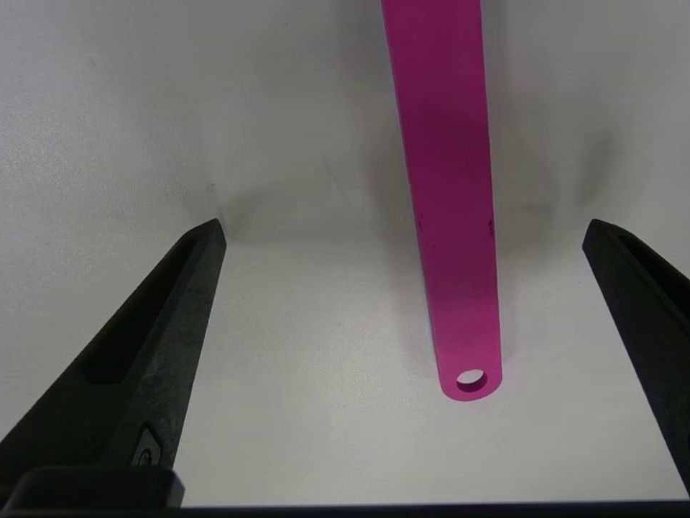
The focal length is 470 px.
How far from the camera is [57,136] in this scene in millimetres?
116

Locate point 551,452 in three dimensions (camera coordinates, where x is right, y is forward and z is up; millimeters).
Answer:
(80, 176, -75)

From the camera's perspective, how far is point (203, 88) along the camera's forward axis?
110mm

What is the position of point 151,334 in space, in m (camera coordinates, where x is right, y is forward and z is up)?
(-0.034, 0.085, -0.013)

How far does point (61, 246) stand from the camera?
0.429 feet

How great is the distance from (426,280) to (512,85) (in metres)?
0.05

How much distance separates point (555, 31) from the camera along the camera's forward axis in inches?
4.08

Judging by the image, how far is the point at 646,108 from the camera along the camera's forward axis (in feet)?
0.37

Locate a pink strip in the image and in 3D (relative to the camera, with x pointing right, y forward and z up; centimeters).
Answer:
(453,215), at (2.7, 11.5, 1.1)

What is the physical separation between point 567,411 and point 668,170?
0.300 ft

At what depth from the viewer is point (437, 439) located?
0.17 metres

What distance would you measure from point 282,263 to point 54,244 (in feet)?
0.20

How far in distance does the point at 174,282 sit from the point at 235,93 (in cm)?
4.7

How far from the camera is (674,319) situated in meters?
0.08

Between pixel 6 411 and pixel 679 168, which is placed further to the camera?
pixel 6 411

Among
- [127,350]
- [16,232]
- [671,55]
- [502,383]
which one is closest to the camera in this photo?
[127,350]

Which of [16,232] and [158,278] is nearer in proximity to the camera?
[158,278]

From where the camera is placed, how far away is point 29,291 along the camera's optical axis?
0.14m
